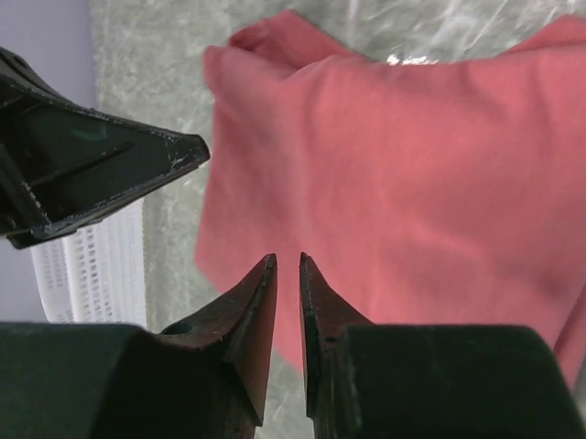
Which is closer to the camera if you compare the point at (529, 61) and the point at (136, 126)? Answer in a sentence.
The point at (529, 61) is closer to the camera.
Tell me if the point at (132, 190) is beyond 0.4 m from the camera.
no
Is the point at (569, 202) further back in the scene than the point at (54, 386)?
yes
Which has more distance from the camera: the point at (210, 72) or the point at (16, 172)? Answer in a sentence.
The point at (210, 72) is the more distant one.
